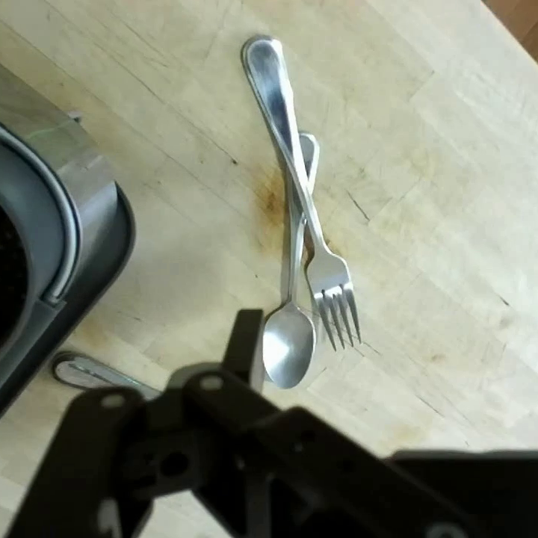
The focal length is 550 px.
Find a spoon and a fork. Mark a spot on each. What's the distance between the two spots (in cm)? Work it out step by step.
Spoon: at (289, 327), depth ≈ 36.4 cm
Fork: at (262, 57), depth ≈ 30.8 cm
Difference in the image plane ≈ 15.8 cm
Depth difference = 36.4 - 30.8 = 5.6 cm
Distance = sqrt(difference in the image plane^2 + depth difference^2) = sqrt(15.8^2 + 5.6^2) = 16.8 cm
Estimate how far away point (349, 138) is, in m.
0.330
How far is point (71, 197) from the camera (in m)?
0.211
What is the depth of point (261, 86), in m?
0.314
